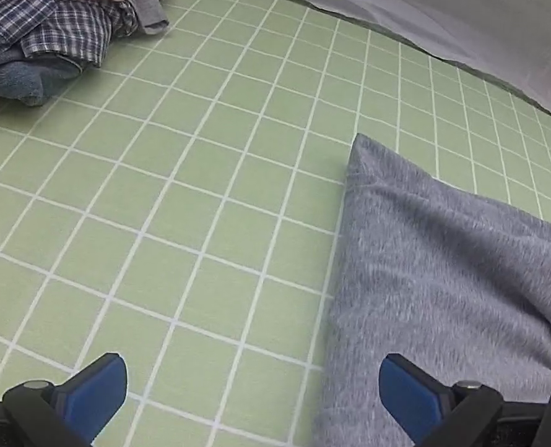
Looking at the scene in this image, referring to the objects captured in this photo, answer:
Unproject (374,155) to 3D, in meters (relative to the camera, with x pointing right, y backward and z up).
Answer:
(0.071, -0.323, 0.049)

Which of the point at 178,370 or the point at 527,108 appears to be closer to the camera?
the point at 178,370

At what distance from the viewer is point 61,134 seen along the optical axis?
0.998 feet

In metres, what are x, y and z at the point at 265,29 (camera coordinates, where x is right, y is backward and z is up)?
(-0.008, -0.451, 0.203)

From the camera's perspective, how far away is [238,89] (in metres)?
0.377

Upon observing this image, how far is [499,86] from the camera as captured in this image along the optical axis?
1.701 ft

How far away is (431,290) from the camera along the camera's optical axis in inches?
9.78

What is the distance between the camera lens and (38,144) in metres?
0.294

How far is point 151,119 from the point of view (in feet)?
1.092

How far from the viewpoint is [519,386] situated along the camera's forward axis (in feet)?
0.766

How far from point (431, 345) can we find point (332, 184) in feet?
0.478

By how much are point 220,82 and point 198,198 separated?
132 millimetres

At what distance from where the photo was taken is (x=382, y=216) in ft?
0.926

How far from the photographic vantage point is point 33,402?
0.081m

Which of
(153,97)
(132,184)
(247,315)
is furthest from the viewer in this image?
(153,97)

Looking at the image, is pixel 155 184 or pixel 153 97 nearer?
pixel 155 184

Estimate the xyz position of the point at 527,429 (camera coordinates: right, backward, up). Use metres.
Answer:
(0.056, -0.083, -0.044)

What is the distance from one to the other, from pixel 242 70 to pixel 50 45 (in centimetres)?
17.2

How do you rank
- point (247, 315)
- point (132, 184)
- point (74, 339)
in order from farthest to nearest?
point (132, 184) → point (247, 315) → point (74, 339)

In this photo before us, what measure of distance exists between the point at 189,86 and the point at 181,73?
0.019 m

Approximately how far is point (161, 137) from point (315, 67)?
18.2 cm

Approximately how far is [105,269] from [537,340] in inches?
10.42

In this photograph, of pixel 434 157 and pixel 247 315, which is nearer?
pixel 247 315
